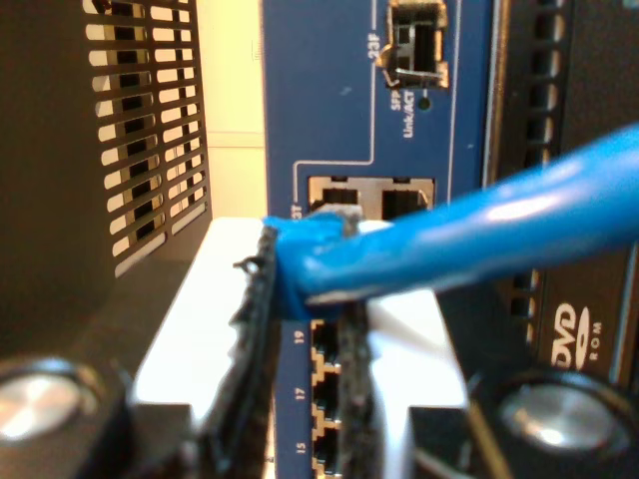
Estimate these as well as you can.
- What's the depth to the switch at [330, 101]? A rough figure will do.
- It's roughly 5 inches from the lens.
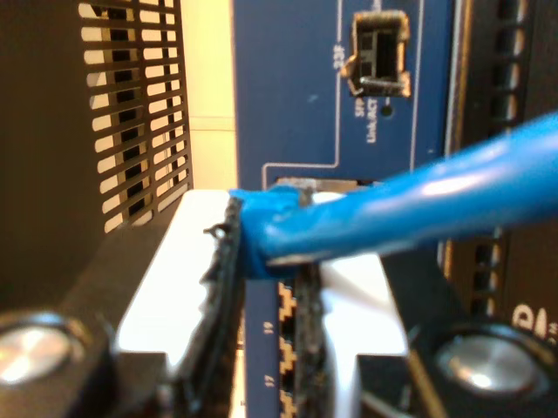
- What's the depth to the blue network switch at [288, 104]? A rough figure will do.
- It's roughly 4 inches from the lens.
